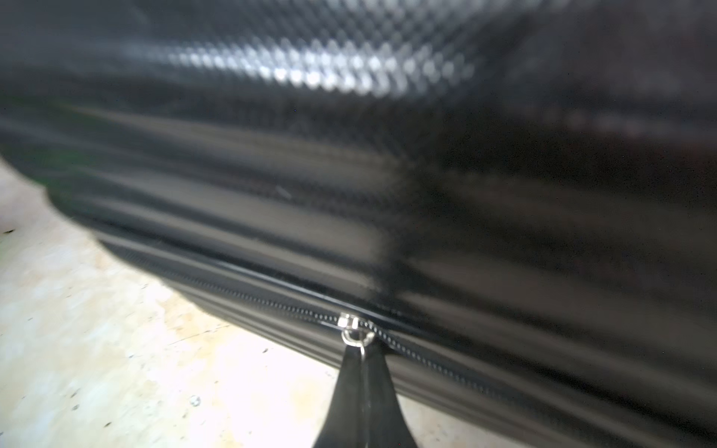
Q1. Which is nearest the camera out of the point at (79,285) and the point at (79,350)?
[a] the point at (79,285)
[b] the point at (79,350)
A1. [b] the point at (79,350)

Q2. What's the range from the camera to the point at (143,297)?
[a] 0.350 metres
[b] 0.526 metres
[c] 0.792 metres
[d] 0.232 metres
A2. [d] 0.232 metres

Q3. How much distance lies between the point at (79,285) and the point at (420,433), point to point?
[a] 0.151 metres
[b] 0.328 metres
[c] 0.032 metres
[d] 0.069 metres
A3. [b] 0.328 metres

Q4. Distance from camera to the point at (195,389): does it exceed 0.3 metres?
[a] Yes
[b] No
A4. [b] No

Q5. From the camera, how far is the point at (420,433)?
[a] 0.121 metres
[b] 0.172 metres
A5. [b] 0.172 metres

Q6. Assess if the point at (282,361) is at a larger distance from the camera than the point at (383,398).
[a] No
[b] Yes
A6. [b] Yes

